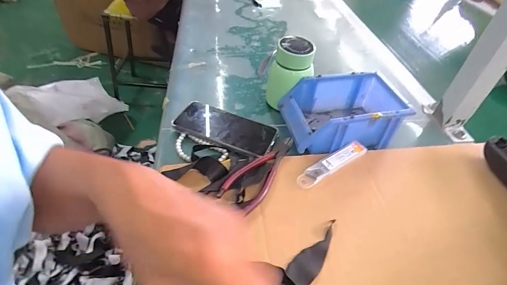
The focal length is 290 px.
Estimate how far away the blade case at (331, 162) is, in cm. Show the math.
Opposite edges: (297, 184), (362, 144)
Real span across the line of sight ≈ 11.0 cm
Apparent span = √((362 - 297)² + (184 - 144)²) = 76 px
Depth = focal length × real span / apparent span = 290 × 11.0 / 76 = 42.0 cm
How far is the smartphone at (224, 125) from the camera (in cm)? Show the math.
Opposite edges: (180, 114), (272, 145)
Real span across the line of sight ≈ 15.8 cm
Apparent span = √((272 - 180)² + (145 - 114)²) = 97 px
Depth = focal length × real span / apparent span = 290 × 15.8 / 97 = 47.2 cm
